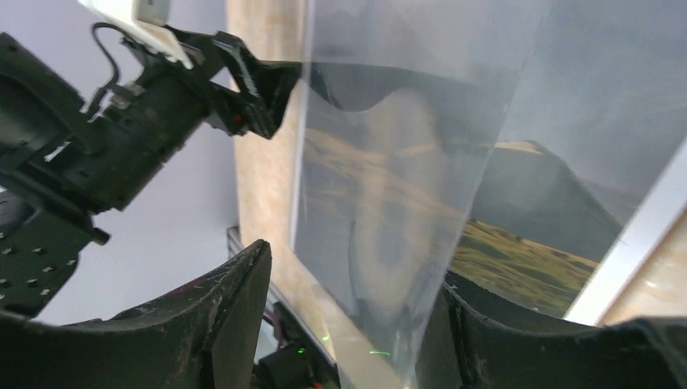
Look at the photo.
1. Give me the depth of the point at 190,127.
About 26.9 centimeters.
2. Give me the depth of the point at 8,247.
About 21.3 centimeters.
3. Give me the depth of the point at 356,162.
About 30.7 centimeters.
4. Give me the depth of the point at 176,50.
About 23.2 centimeters.
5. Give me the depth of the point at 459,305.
About 7.9 centimeters.
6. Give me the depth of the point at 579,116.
About 16.1 centimeters.
